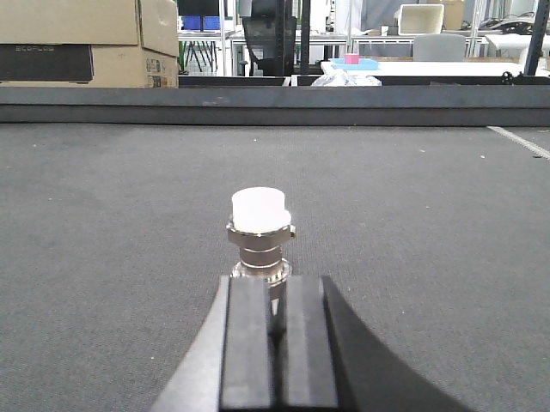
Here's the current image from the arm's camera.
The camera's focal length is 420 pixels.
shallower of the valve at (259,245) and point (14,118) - the valve at (259,245)
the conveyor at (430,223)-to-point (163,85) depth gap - 569 millimetres
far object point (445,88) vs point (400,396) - point (445,88)
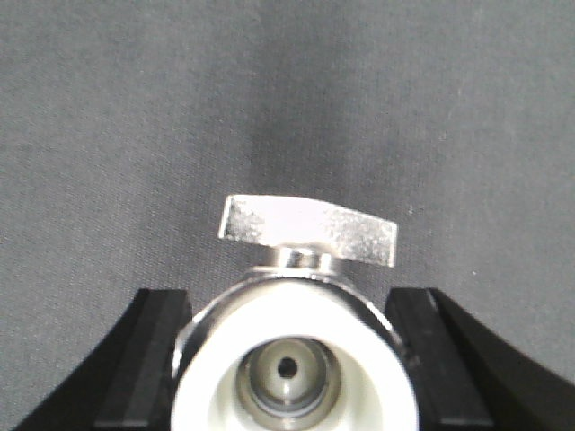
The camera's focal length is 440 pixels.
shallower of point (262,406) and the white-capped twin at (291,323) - the white-capped twin at (291,323)
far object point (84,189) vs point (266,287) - point (84,189)
